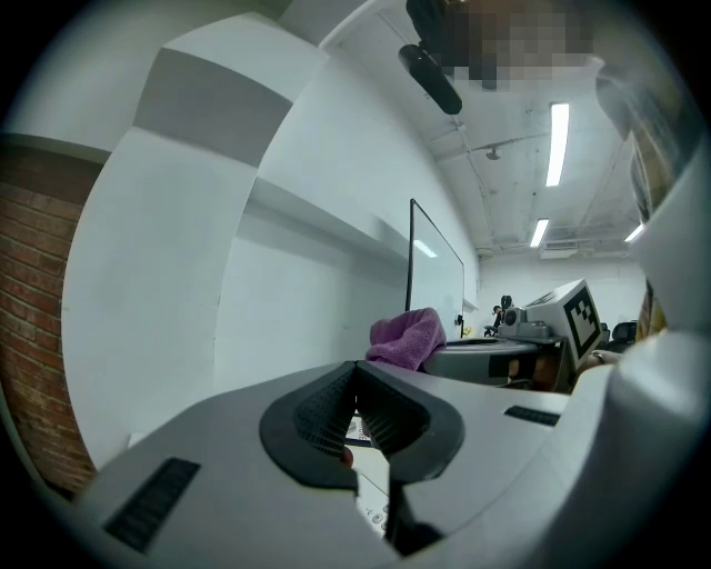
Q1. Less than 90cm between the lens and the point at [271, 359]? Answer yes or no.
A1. Yes.

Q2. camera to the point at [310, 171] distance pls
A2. Its depth is about 52.3cm.

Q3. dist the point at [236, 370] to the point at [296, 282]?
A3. approx 39.2cm

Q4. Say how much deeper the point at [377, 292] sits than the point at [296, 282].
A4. 35.9cm.

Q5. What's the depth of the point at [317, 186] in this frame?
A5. About 54.3cm.

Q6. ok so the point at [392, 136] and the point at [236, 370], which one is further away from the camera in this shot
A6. The point at [392, 136] lies farther out.

